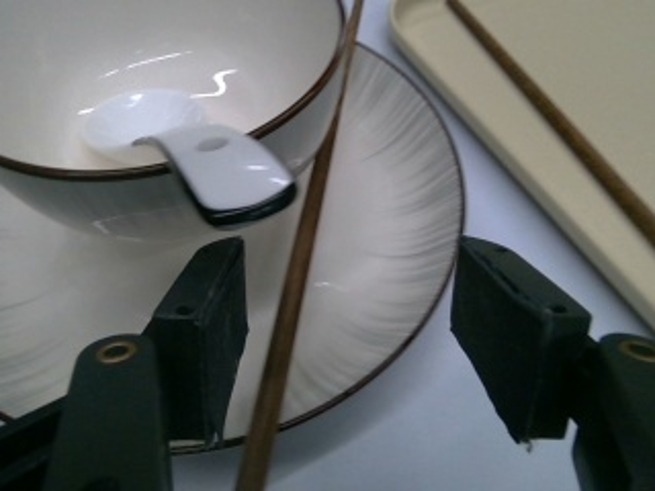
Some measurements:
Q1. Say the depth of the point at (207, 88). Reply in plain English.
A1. The camera is 0.174m from the point at (207, 88).

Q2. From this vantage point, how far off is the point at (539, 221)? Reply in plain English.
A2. The depth is 0.182m.

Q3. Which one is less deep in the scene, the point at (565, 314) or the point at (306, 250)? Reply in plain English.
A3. The point at (565, 314) is the nearer one.

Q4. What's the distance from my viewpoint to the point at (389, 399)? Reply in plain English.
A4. Roughly 0.142m from the viewpoint.

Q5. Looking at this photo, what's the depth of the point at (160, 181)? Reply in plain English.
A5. The depth is 0.095m.

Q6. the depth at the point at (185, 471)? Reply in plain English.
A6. I'd say 0.127m.

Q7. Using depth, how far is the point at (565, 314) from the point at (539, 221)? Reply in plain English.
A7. Around 0.124m, point to point.

